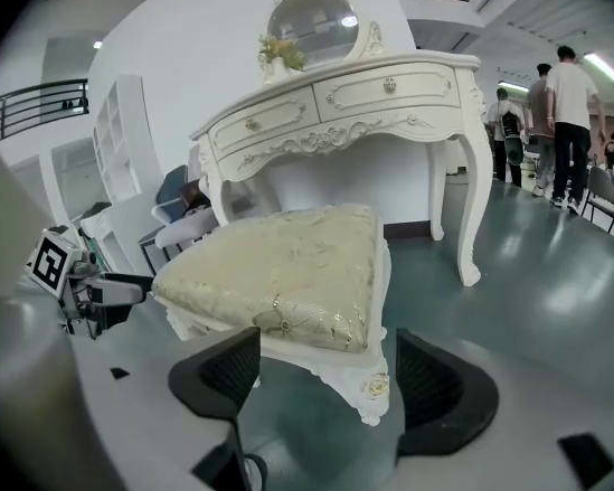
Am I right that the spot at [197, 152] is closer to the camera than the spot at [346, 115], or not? No
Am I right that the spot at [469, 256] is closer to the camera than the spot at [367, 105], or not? No
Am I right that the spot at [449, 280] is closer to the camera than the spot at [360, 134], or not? No
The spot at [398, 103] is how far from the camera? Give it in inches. Relative to the camera, the spot at [398, 103] sits at a depth of 12.2 inches.
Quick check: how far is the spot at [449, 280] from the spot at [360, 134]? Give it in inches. In the real scene, the spot at [449, 280] and the spot at [360, 134] are separated by 25.3 inches, point to point.
